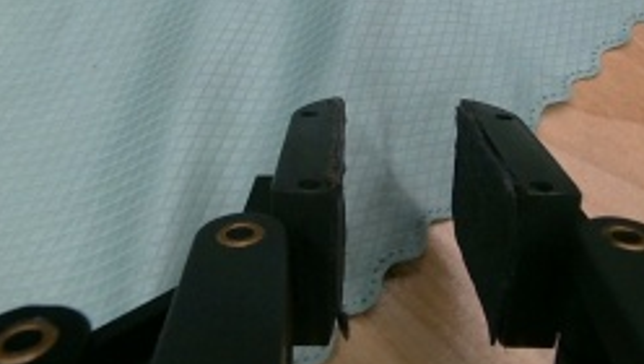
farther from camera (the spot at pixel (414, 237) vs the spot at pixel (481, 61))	spot at pixel (481, 61)
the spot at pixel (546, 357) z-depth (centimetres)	11.2
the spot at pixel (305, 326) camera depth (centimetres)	7.6
